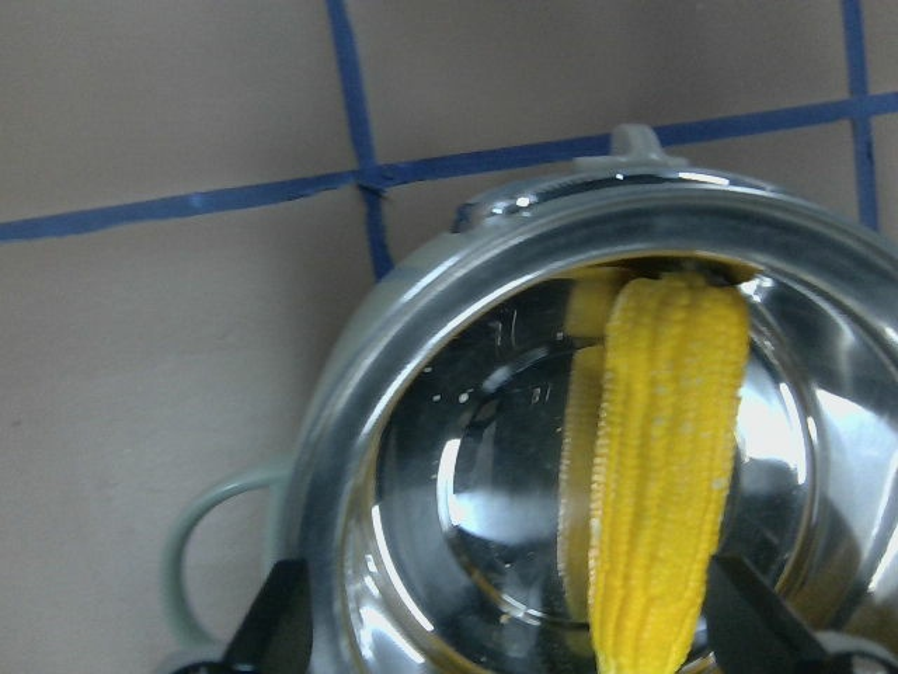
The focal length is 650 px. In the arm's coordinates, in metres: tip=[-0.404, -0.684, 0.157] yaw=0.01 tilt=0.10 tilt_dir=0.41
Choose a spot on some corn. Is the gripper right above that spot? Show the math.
Corn: at (678, 330)
Spot straight below the gripper: (461, 456)
Offset right in the picture ≈ 0.067 m
Offset up in the picture ≈ 0.055 m
Picture right, in the arm's axes = (cos(yaw), sin(yaw)) = (cos(0.01), sin(0.01)) = (1.000, 0.010)
Picture up, in the arm's axes = (-sin(yaw), cos(yaw)) = (-0.010, 1.000)
Move = offset right × picture right + offset up × picture up = 0.067 × (1.000, 0.010) + 0.055 × (-0.010, 1.000) = (0.066, 0.056) m
Target = tip + move = (-0.404, -0.684) + (0.066, 0.056) = (-0.338, -0.628) m
Distance to move = √(0.066² + 0.056²) = 0.087 m
Lined up (within 0.02 m)? 0.087 ≥ 0.02, so no
